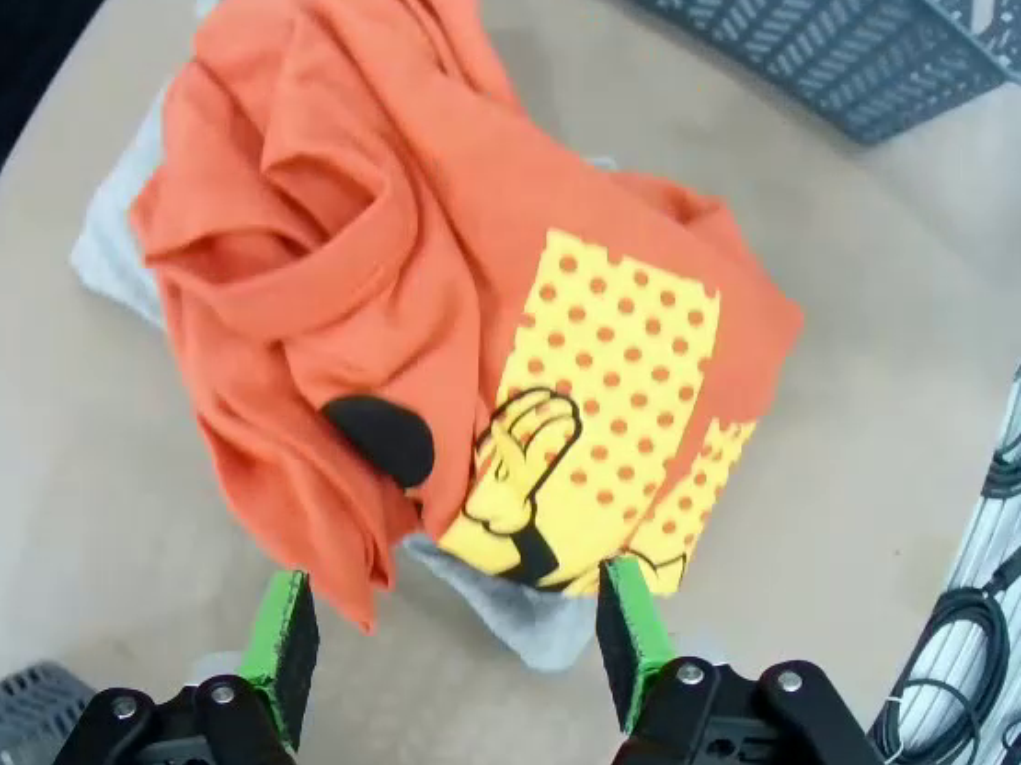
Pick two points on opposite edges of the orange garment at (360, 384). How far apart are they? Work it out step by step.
True span ~ 18.4 cm
Edge pixels: (236, 513), (580, 159)
Span in pixels = sqrt((580 - 236)**2 + (513 - 159)**2) = 494 px
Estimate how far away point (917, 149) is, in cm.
30.8
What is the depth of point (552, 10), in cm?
30.7
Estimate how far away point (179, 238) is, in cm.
20.9
